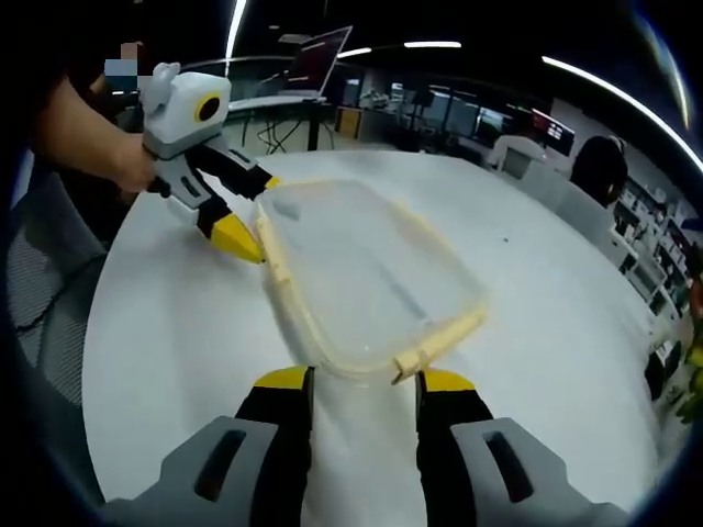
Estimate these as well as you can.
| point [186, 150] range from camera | 14.1 cm. |
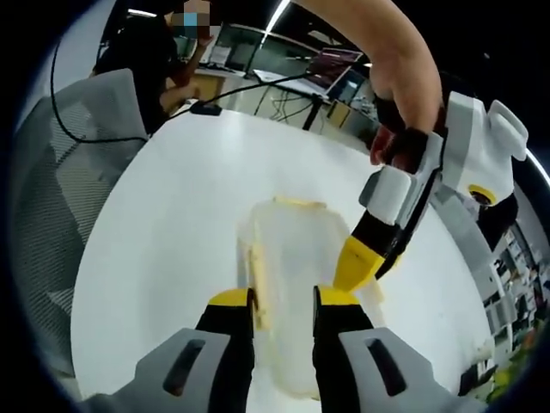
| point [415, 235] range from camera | 41.9 cm. |
